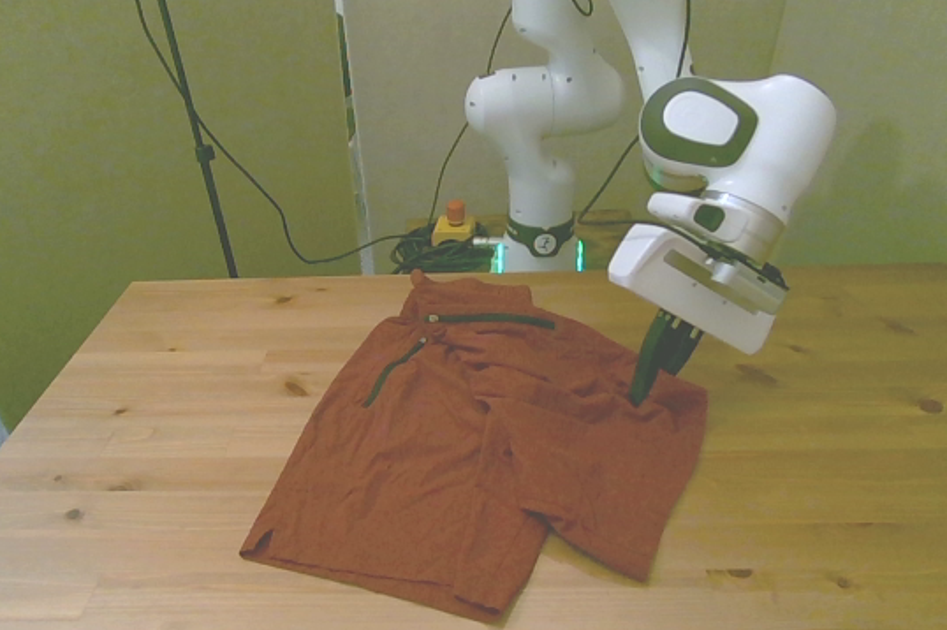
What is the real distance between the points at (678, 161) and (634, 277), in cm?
12.9
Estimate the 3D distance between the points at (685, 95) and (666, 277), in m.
0.177
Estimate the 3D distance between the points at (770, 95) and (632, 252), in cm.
19.8
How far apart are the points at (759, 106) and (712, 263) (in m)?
0.154
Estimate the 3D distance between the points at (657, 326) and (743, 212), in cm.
13.7
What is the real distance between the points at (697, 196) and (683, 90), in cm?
15.9
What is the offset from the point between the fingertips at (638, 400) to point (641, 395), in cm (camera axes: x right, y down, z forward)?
-0.1, -0.7, -1.4
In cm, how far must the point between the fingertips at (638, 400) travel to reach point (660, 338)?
7.1
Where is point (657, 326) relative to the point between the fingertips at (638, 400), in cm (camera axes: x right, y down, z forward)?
1.5, -7.8, -1.5
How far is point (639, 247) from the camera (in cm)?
65.4
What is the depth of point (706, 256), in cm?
66.8
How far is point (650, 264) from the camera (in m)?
0.655
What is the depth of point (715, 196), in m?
0.672
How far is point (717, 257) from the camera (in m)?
0.671
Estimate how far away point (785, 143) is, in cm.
64.3
